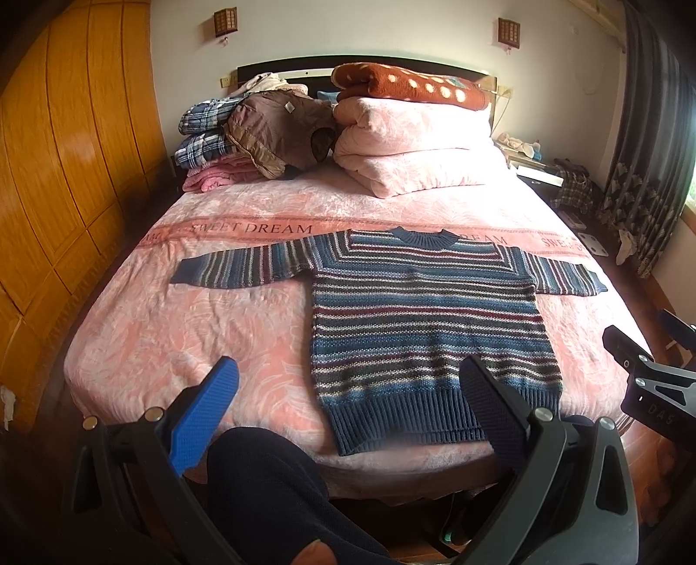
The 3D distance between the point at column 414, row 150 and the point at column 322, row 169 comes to 41.0 cm.
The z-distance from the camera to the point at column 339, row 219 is 76.6 cm.
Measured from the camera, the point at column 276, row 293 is 55.8 cm away.
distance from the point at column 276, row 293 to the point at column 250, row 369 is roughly 18.7 cm
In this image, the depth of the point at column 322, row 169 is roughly 105.5 cm.
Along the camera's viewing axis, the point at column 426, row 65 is 134.5 cm out.
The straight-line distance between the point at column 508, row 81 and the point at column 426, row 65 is 70.3 cm.
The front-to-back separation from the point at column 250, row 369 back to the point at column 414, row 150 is 39.9 cm.
